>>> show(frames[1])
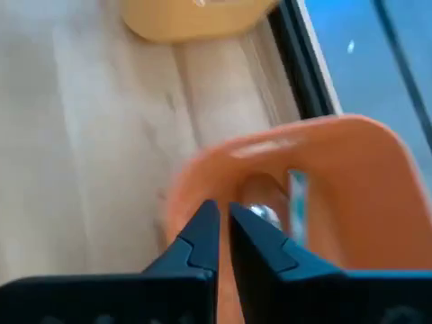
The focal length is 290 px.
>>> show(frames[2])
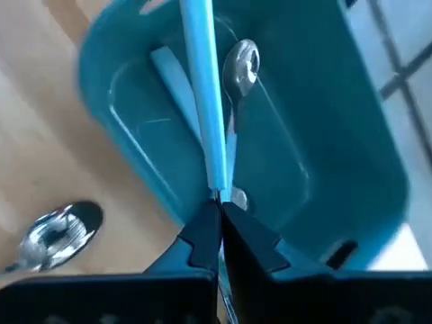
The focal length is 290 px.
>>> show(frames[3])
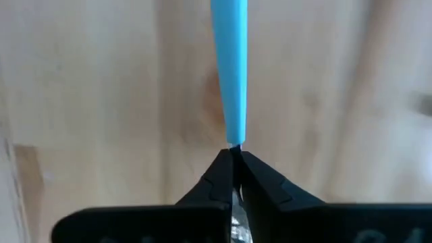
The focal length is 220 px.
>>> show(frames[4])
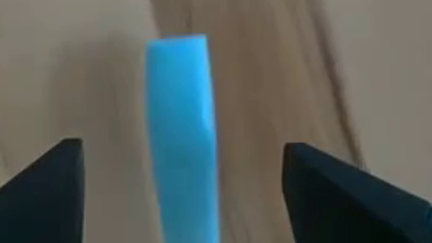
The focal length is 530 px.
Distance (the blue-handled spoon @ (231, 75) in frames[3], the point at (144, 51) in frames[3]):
1.9 in
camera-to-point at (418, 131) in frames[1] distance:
57.2 in
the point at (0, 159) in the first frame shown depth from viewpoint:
7.1 in
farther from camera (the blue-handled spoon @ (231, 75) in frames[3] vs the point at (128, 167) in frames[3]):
the point at (128, 167) in frames[3]
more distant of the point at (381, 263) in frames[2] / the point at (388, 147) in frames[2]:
the point at (381, 263) in frames[2]
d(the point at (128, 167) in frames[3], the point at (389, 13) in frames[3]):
6.1 in
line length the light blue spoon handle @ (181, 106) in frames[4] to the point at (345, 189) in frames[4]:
1.7 in
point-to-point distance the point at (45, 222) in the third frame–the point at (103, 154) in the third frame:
2.4 in
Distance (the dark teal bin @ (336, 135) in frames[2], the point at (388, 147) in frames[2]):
1.3 in
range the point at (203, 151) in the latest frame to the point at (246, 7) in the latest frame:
1.5 in
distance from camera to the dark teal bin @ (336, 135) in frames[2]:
8.5 in
